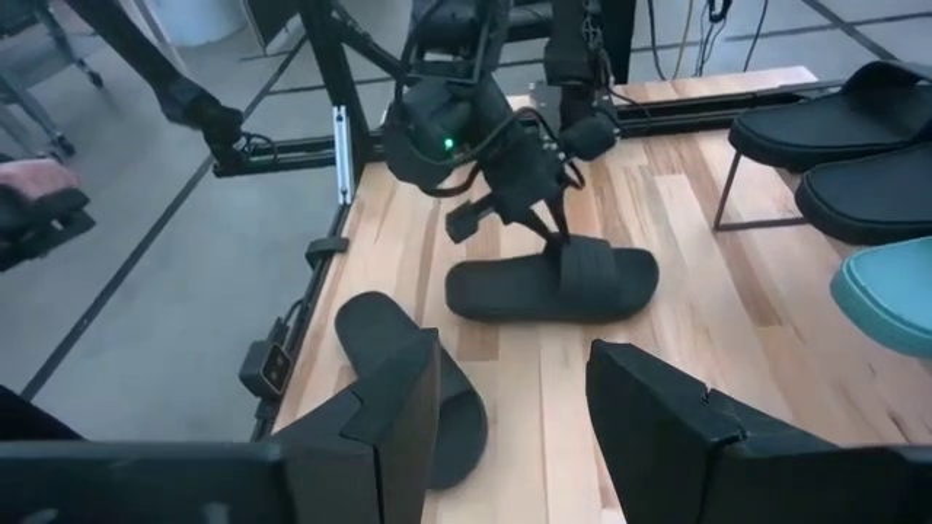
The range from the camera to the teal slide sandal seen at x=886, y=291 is 28.8 centimeters.
